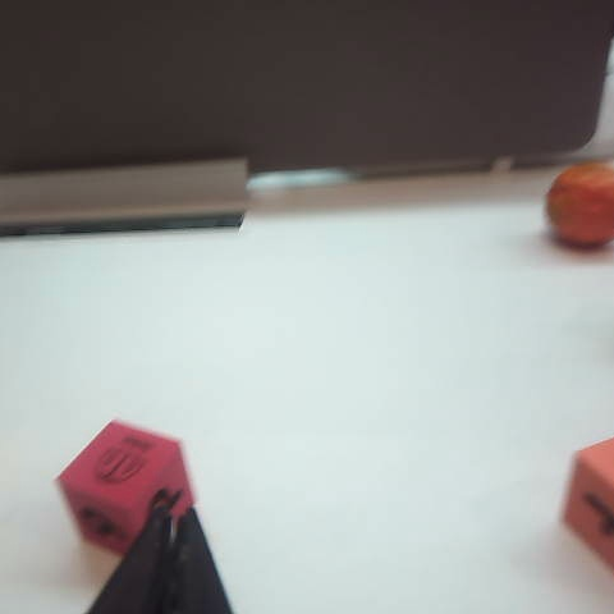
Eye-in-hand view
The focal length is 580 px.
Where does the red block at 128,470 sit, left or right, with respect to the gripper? Left.
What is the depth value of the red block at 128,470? Roughly 31.4 cm.
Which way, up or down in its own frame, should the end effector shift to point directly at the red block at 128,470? Down.
